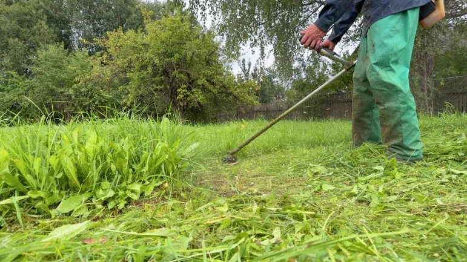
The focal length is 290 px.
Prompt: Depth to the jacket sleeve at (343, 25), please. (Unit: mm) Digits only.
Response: 2073

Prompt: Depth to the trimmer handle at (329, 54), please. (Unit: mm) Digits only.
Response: 1910

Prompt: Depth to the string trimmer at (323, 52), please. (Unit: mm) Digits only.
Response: 1950

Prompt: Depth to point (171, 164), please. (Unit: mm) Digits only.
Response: 1472

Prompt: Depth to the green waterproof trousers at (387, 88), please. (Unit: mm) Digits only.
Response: 1591

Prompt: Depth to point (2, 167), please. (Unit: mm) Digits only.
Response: 1176

